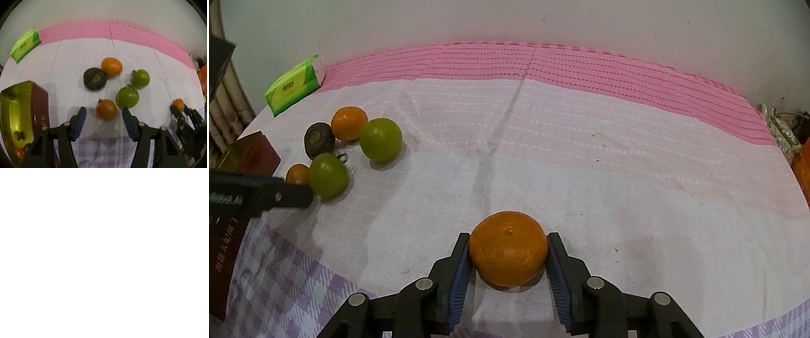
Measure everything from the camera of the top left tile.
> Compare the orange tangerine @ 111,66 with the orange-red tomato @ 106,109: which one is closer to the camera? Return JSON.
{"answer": "orange-red tomato"}
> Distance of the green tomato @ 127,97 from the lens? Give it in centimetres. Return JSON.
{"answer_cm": 11.3}
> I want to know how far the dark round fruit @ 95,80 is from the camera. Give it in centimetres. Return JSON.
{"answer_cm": 12.6}
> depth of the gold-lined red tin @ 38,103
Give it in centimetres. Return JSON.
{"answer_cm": 9.4}
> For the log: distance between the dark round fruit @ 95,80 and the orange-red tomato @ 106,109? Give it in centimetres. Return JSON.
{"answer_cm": 4.9}
